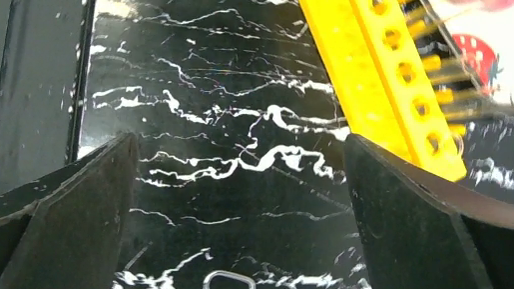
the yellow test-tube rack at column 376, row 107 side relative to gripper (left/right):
right
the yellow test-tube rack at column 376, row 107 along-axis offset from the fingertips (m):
0.16
